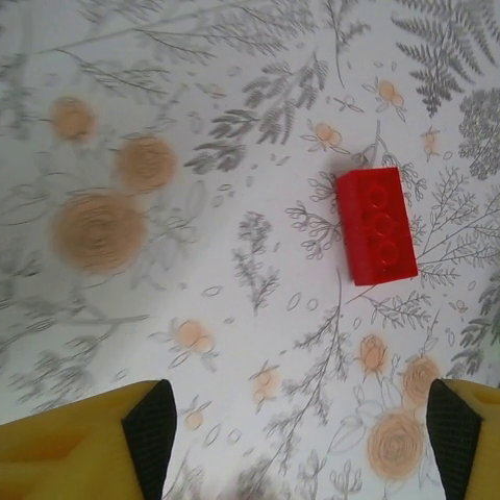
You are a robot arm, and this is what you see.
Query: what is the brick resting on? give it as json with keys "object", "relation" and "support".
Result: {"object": "brick", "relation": "on", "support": "floral patterned surface"}
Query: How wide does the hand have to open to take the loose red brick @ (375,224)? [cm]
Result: 3.8
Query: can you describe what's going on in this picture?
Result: a red toy brick is lying on a pale surface printed with grey leaves and peach-orange flowers. two yellow and black gripper fingers poke in at the bottom corners, and nothing is held between them.
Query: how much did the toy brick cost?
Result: i can't tell its price from a photo.
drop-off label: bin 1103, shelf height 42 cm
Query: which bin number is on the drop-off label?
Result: bin 1103
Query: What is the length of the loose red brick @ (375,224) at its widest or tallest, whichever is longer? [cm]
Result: 6.4
